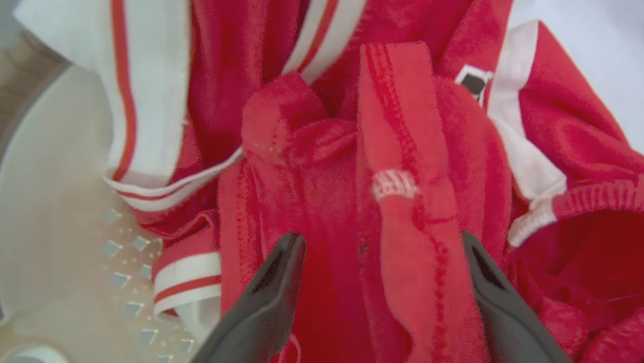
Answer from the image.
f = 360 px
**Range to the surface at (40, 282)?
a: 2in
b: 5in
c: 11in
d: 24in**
b

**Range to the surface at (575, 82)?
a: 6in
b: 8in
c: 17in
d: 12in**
a

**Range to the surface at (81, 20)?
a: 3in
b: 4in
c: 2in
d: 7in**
b

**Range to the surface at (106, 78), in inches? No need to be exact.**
5in.

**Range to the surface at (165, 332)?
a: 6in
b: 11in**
a

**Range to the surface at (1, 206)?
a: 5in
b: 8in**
a

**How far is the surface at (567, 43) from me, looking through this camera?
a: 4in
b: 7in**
b

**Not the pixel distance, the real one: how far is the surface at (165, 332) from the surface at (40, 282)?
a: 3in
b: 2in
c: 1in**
b

